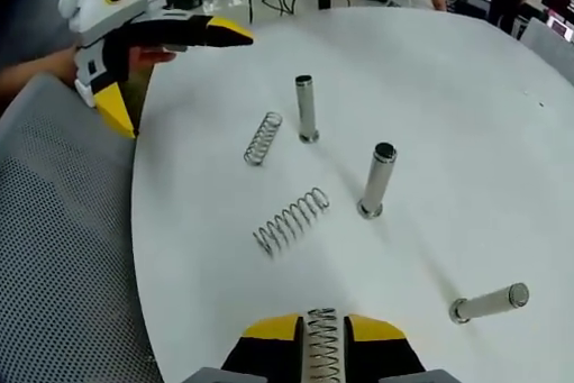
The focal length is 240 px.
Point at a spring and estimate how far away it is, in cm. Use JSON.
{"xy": [273, 235], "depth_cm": 15.0}
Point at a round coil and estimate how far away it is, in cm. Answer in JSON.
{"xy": [325, 381], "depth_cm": 10.6}
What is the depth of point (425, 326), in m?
0.12
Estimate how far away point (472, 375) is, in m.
0.10
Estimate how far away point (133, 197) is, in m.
0.17
